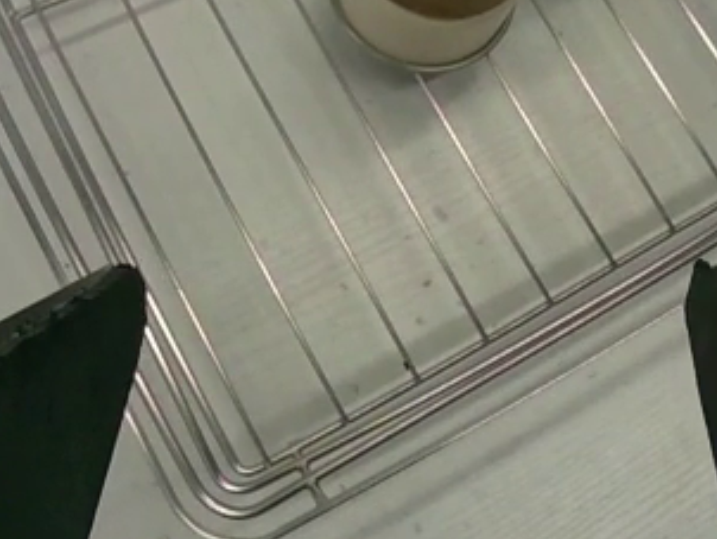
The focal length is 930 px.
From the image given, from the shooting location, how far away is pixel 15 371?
11.3cm

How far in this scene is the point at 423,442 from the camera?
367 millimetres

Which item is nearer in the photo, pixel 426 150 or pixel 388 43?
pixel 388 43

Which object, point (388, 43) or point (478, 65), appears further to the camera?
point (478, 65)

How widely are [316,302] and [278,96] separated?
87 mm

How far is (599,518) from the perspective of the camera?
365mm

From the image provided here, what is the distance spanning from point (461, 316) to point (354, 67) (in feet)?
0.374

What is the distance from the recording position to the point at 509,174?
0.385 m

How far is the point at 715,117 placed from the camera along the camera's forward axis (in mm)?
396

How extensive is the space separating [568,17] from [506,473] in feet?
0.649

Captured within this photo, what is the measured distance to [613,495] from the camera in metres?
0.367

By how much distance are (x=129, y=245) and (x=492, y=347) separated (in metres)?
0.148

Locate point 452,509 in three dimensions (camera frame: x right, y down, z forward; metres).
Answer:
(0.037, 0.091, 0.362)

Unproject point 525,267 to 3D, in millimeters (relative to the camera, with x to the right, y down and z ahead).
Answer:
(69, -1, 379)

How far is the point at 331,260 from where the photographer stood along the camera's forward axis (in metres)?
0.375

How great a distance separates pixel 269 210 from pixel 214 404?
7.8 centimetres

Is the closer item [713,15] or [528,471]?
[528,471]

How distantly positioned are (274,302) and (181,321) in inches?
1.39

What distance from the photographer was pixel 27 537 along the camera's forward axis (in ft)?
0.387

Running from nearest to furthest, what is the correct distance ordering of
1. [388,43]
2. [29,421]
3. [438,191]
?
[29,421], [388,43], [438,191]

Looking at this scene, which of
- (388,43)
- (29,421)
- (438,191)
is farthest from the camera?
(438,191)

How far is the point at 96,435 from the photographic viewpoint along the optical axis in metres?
0.139

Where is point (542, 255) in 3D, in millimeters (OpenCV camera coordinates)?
(76, -6, 380)
